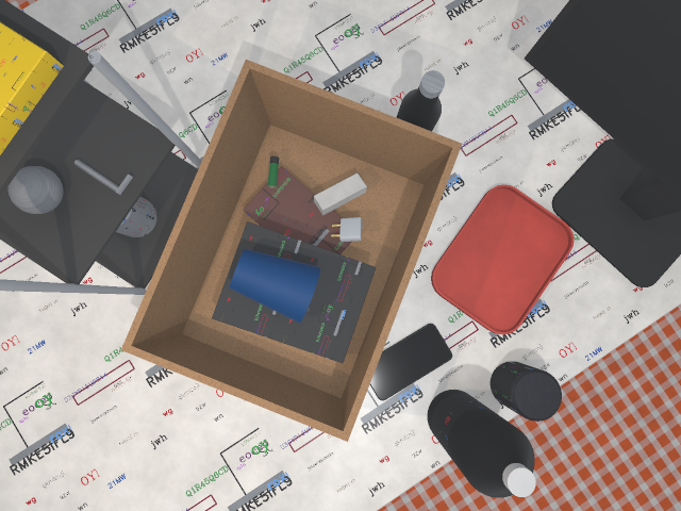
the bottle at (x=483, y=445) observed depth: 61 centimetres
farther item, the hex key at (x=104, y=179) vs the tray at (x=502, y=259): The tray
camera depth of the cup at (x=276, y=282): 69 centimetres
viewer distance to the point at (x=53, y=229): 64 centimetres
